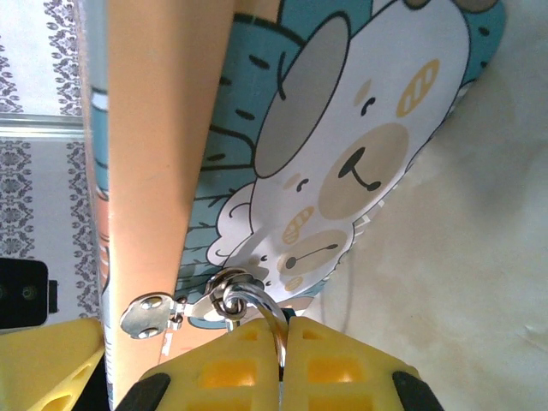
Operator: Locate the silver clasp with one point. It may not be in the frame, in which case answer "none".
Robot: [146, 314]
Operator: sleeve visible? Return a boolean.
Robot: false
